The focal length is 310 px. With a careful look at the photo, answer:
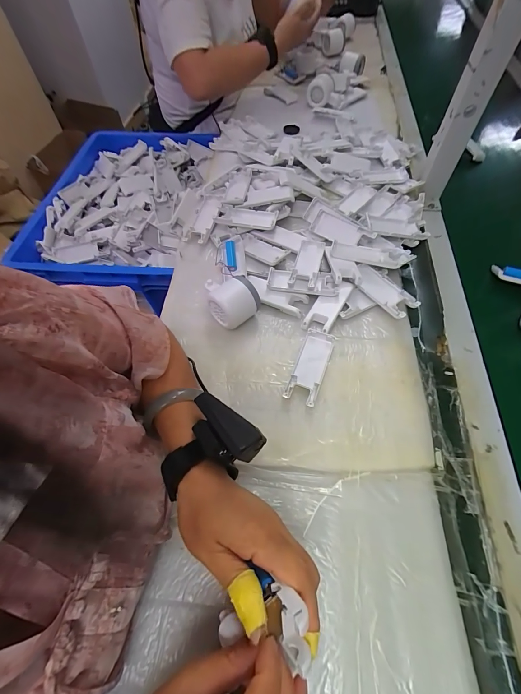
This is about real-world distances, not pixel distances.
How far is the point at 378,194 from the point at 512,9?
25.5 cm

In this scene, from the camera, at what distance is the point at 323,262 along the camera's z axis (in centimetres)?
48.9

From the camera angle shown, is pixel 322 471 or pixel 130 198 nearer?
pixel 322 471

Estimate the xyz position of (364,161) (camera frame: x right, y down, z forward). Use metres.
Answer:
(0.207, -0.368, 0.610)

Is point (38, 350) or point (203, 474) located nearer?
point (38, 350)

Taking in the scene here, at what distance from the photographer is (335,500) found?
326 mm

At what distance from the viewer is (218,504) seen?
23.3 cm

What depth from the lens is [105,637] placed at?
0.226 meters

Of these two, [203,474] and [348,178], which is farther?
[348,178]

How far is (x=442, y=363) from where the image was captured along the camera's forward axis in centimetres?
40.5

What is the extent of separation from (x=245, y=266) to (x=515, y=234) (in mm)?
828

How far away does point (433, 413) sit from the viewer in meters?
0.372

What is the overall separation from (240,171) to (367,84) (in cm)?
52.9

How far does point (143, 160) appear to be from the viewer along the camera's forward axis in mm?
780

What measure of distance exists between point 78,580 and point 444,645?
0.305 m

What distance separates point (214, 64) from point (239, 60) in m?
0.057

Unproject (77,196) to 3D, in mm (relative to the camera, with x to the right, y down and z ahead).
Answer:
(-415, -342, 698)

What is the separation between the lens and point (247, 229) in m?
0.510

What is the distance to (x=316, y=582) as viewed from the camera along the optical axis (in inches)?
8.72

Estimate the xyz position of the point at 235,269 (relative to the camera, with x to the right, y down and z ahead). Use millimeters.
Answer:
(-38, -118, 470)

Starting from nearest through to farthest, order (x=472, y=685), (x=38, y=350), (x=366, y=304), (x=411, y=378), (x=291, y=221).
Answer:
1. (x=38, y=350)
2. (x=472, y=685)
3. (x=411, y=378)
4. (x=366, y=304)
5. (x=291, y=221)

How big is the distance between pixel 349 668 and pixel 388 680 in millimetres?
31

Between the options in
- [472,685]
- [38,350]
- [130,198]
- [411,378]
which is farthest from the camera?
[130,198]
